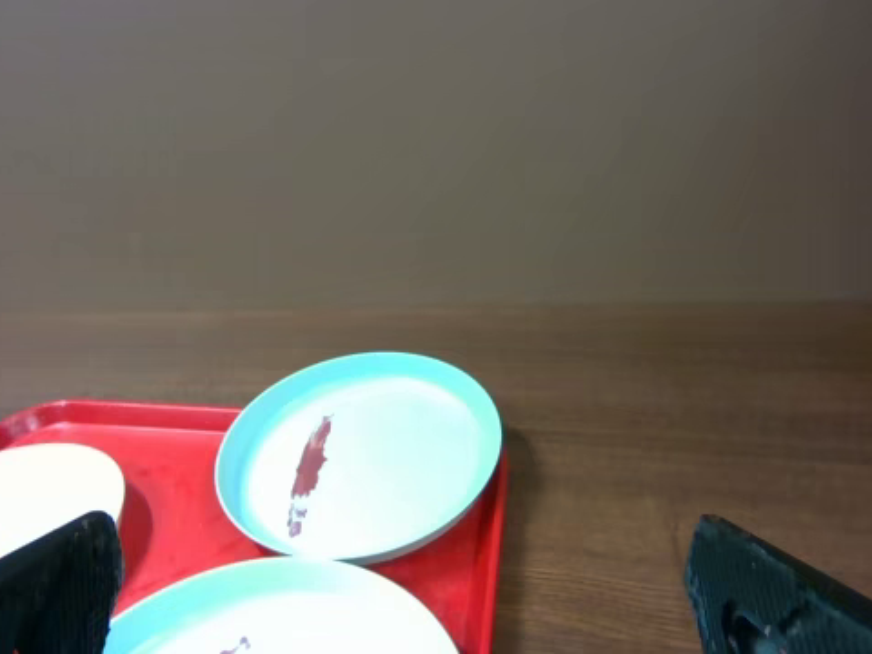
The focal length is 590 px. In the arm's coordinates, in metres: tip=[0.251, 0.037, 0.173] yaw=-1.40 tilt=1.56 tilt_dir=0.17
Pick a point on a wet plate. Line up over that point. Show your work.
Wet plate: at (358, 455)
Spot straight below the gripper: below the picture
Offset right in the picture ≈ -0.048 m
Offset up in the picture ≈ 0.252 m
Picture right, in the arm's axes = (cos(yaw), sin(yaw)) = (cos(-1.40), sin(-1.40)) = (0.170, -0.985)
Picture up, in the arm's axes = (-sin(yaw), cos(yaw)) = (0.985, 0.170)
Move = offset right × picture right + offset up × picture up = -0.048 × (0.170, -0.985) + 0.252 × (0.985, 0.170) = (0.240, 0.090) m
Goal = tip + move = (0.251, 0.037) + (0.240, 0.090) = (0.491, 0.127) m
Distance to move = √(0.240² + 0.090²) = 0.256 m
Lined up before the move (within 0.02 m)? 0.256 ≥ 0.02, so no
